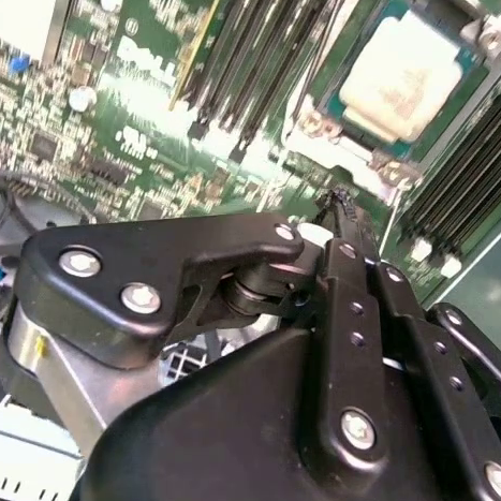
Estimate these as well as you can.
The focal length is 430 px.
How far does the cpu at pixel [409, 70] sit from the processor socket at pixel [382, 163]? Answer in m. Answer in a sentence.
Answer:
The segment joining the processor socket and the cpu has a length of 0.044 meters.
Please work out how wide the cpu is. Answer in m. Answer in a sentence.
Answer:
The width of the cpu is 0.043 meters.
